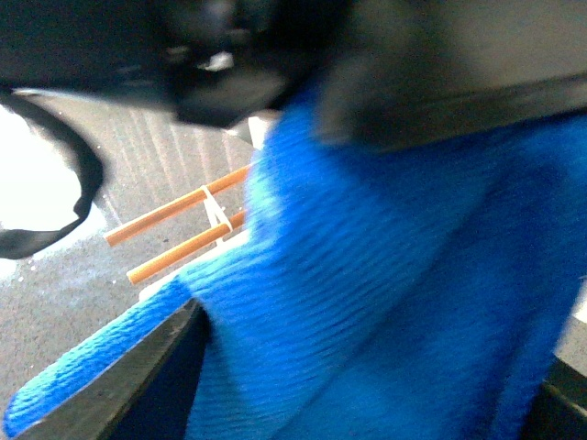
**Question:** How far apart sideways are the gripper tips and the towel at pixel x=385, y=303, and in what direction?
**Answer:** right 0.5 in

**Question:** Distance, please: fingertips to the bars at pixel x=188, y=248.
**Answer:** ~13.2 in

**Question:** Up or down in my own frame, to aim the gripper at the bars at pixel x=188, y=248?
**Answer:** down

